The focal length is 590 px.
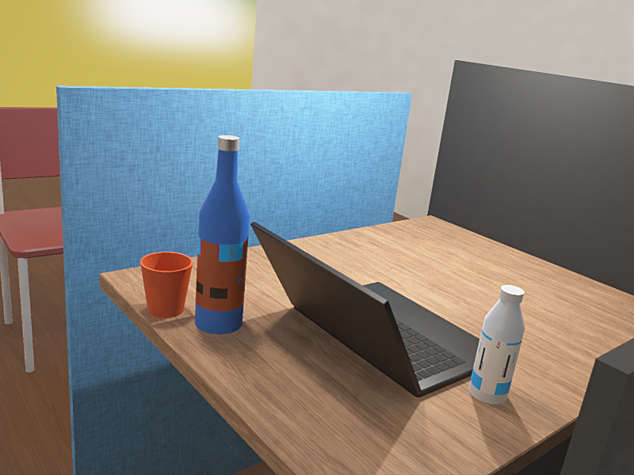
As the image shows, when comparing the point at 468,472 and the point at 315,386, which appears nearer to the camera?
the point at 468,472

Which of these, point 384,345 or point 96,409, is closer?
point 384,345

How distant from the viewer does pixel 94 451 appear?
1.39 meters

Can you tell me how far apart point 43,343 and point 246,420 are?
1.80m

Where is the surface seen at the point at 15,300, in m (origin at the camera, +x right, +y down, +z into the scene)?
(-1.290, 0.270, 2.543)

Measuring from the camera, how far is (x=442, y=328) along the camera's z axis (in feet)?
3.26

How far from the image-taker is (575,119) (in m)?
1.29

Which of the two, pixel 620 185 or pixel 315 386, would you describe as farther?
pixel 620 185

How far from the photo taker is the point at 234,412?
75.2 centimetres

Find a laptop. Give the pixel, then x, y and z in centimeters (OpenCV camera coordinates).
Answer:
[373, 320], at (7.2, 10.6, 76.0)

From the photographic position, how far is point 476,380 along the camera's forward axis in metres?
0.83

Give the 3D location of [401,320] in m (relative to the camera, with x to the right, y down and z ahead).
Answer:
(0.143, 0.140, 1.007)

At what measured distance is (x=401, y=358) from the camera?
769 mm

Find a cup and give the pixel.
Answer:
(166, 284)

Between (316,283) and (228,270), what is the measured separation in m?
0.14

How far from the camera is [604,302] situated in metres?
1.20

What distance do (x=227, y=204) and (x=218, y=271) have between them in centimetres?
10.2

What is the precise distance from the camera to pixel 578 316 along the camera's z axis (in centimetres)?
112.6

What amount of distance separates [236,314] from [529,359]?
472 millimetres

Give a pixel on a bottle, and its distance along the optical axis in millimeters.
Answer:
(498, 347), 795 millimeters
